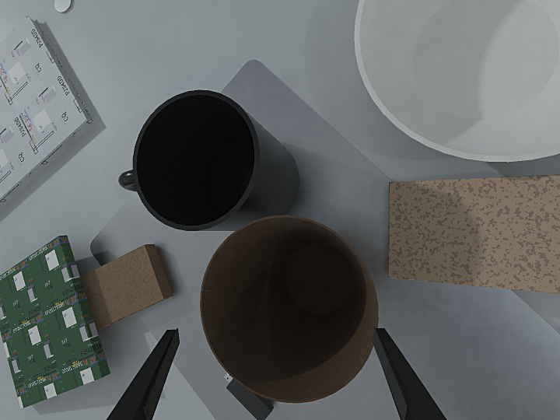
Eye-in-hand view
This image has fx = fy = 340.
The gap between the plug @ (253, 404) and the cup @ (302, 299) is 75 millimeters.
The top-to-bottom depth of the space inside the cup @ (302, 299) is 108 millimeters.
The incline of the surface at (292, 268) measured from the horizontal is 0 deg.
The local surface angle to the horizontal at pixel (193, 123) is 90 deg.
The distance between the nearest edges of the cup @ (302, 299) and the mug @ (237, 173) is 12 millimeters.
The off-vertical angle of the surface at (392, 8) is 41 deg.
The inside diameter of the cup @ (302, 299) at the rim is 88 millimeters.
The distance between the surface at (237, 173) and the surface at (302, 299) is 118 millimeters.
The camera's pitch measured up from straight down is 16 deg.
